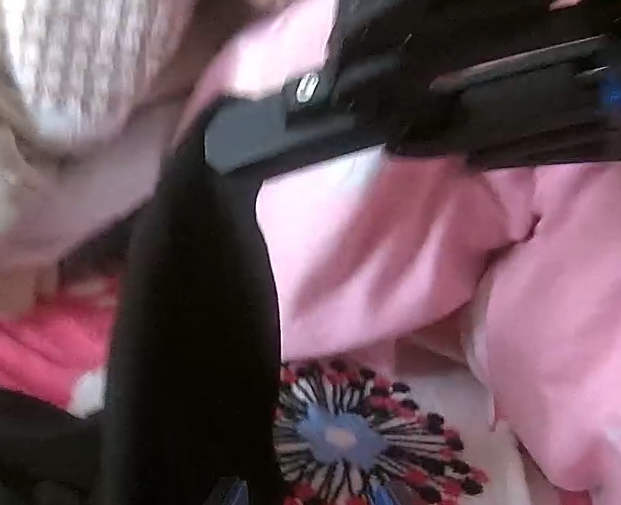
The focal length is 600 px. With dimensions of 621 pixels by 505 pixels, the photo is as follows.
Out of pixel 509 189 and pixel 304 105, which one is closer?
pixel 304 105

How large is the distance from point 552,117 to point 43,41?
0.742 ft

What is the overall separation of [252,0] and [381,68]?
180 mm

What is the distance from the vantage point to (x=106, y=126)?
0.28 meters

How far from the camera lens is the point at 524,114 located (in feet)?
0.46

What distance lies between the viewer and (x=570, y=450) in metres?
0.22

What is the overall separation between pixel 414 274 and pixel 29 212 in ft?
0.61

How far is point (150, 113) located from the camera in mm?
303

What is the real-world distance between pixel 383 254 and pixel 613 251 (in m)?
0.10

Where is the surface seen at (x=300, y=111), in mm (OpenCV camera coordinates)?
(-2, -33, 138)

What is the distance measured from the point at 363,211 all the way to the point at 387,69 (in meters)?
0.14

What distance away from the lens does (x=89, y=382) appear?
0.877 ft

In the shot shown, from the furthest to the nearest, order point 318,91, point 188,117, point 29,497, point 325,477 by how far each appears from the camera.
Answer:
1. point 188,117
2. point 325,477
3. point 29,497
4. point 318,91

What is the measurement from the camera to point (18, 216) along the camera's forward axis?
0.27m

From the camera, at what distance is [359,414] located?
290 mm

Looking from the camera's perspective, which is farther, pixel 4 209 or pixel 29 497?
pixel 4 209

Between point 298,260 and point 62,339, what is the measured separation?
5.20 inches

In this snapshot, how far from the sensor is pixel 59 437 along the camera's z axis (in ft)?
0.72

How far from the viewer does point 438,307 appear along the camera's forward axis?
0.28m

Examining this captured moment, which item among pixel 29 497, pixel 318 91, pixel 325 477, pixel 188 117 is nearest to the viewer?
pixel 318 91

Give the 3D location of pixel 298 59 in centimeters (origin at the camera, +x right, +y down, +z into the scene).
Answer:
(-0.6, -8.7, 26.2)

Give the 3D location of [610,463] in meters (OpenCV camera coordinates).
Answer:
(0.115, 0.076, 0.198)

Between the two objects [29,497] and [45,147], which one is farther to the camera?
[45,147]
